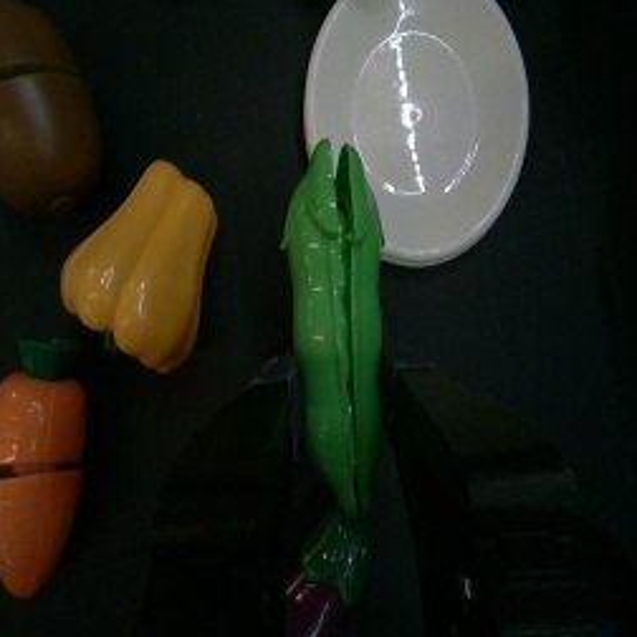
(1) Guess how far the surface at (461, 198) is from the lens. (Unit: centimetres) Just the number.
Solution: 18.4
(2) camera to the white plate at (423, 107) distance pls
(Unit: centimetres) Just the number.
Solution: 18.5
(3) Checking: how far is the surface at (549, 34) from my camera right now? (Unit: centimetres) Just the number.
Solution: 19.6
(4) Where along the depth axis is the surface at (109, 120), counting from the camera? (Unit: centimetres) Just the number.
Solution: 18.1
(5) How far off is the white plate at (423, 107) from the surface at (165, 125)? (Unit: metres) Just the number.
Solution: 0.120
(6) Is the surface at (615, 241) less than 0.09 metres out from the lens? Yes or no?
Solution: no
